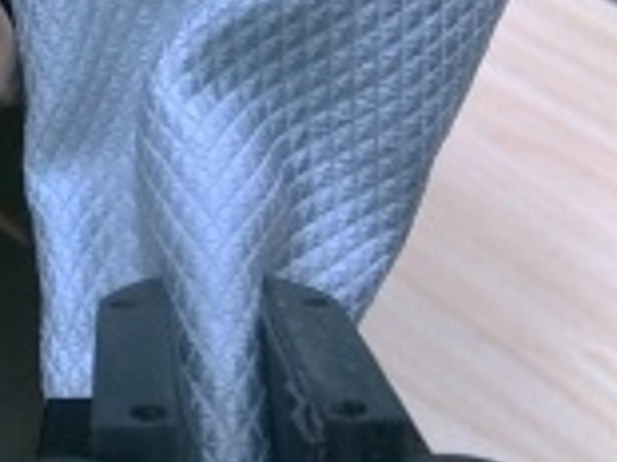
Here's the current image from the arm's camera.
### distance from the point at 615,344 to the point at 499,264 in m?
0.048m

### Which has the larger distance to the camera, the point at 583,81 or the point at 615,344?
The point at 583,81

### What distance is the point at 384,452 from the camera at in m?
0.076m

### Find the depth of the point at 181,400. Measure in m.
0.081m

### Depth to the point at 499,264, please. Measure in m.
0.346m

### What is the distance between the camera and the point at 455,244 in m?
0.347m

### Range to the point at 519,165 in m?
0.378m

